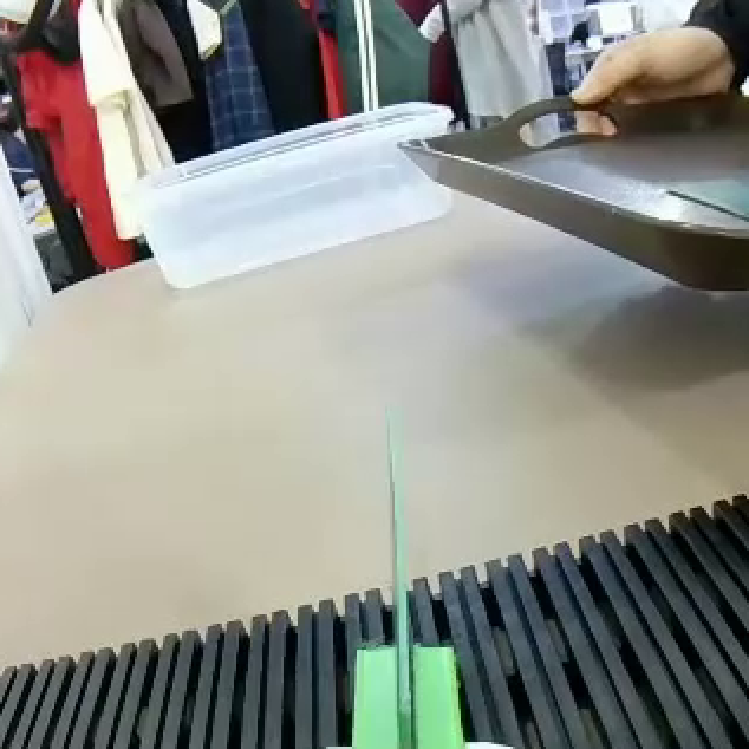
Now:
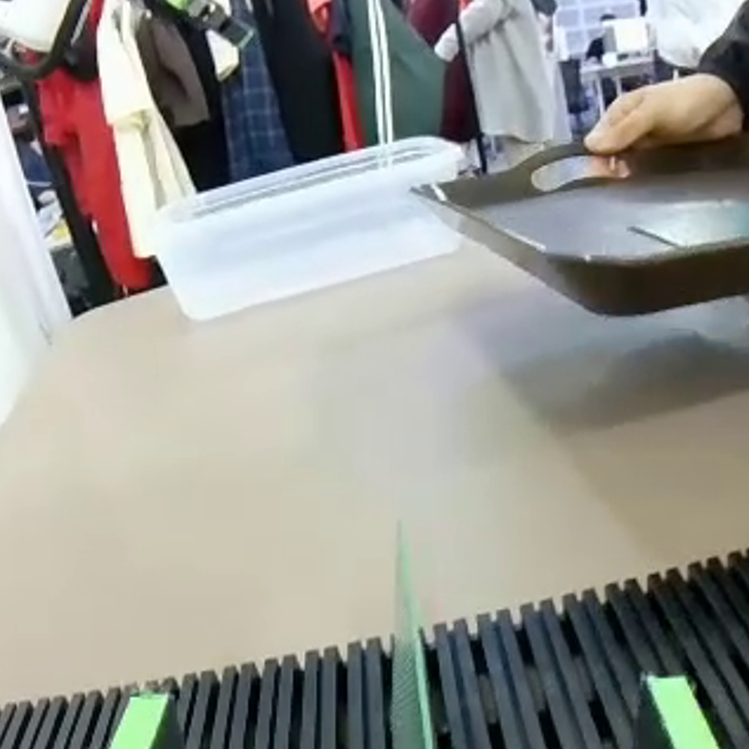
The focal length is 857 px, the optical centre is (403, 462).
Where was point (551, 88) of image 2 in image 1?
[537, 69]
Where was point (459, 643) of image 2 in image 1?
[468, 592]
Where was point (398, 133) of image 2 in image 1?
[383, 104]
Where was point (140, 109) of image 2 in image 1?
[122, 89]
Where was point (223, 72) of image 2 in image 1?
[206, 50]
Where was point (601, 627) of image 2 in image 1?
[624, 569]
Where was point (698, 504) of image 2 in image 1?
[717, 446]
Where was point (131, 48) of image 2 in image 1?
[112, 27]
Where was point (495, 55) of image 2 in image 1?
[479, 36]
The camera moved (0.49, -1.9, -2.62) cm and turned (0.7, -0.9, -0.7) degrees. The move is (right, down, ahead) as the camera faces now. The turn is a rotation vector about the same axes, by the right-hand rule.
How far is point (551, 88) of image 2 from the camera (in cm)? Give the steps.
Match in image 1: (537, 69)
Lens distortion: too large to triangulate
Estimated depth ~ 321.4 cm
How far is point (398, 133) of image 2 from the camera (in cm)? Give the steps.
Match in image 1: (383, 104)
Lens distortion: too large to triangulate
Estimated depth ~ 184.8 cm
